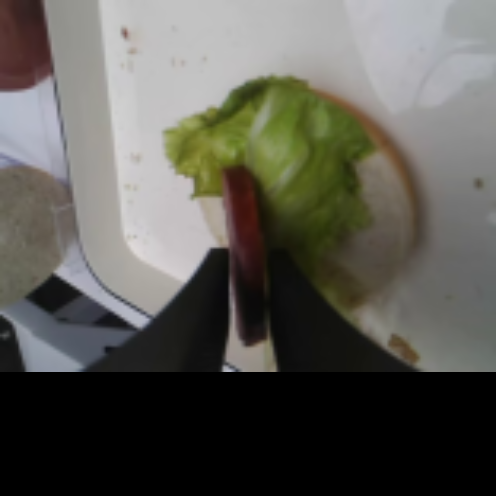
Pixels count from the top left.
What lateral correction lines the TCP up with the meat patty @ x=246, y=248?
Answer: 0.1 centimeters to the left
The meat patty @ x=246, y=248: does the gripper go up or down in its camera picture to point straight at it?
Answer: up
